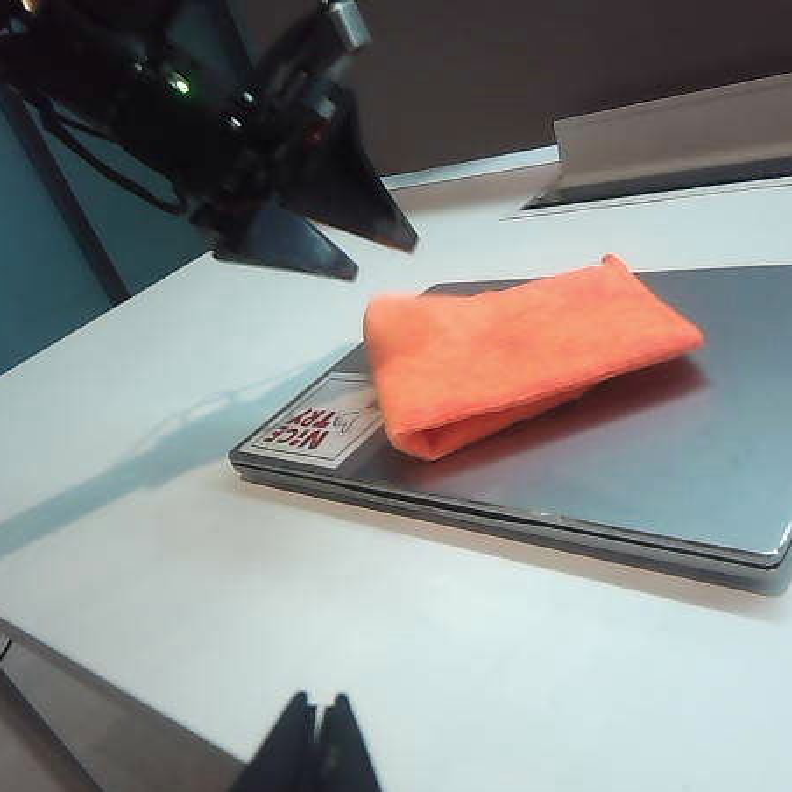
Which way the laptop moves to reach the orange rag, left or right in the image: left.
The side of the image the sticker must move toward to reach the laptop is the right.
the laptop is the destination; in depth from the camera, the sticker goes closer
